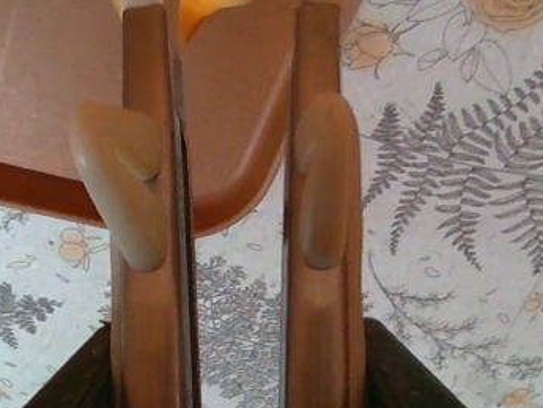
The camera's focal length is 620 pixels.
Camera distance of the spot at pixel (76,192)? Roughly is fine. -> 217 mm.
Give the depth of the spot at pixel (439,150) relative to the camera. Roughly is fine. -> 242 mm.
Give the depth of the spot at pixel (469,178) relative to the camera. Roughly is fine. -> 252 mm.
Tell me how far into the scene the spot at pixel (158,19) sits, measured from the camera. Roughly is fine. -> 86 mm.
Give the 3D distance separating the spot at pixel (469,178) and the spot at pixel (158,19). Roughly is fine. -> 193 mm.
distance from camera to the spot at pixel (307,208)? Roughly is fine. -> 81 mm.
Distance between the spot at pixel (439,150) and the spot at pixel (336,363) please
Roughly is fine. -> 178 mm.
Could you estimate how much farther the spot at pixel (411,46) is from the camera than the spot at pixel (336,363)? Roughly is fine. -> 137 mm.
